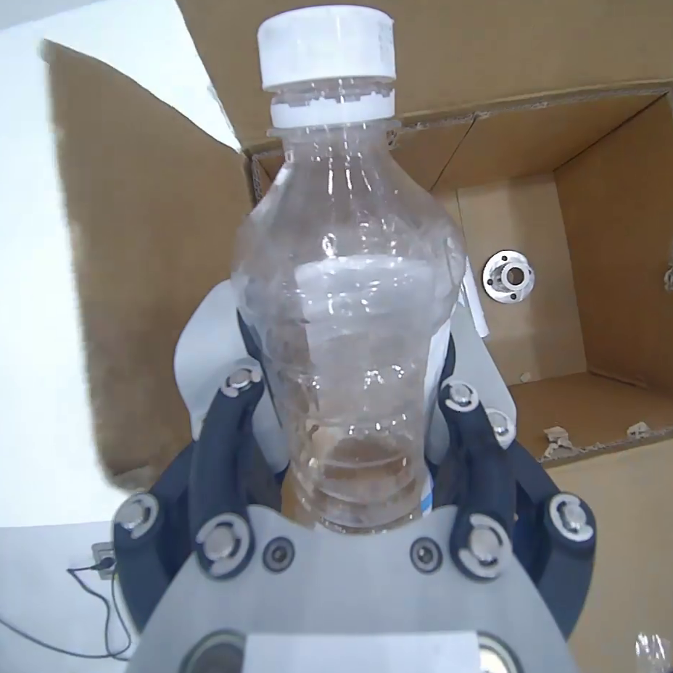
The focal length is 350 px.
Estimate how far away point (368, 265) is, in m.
0.09
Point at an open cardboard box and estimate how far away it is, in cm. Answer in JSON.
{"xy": [631, 286], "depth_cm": 29.8}
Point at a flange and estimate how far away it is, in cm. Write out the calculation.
Location: (508, 277)
Endpoints: (481, 276), (534, 276)
Span in pixels = 534 - 481 = 53 px
Actual span ≈ 5.8 cm
Depth = focal length * actual span / span in pixels = 350 * 5.8 / 53 = 38.3 cm
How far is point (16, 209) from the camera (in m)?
0.37
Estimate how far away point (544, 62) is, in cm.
19.2
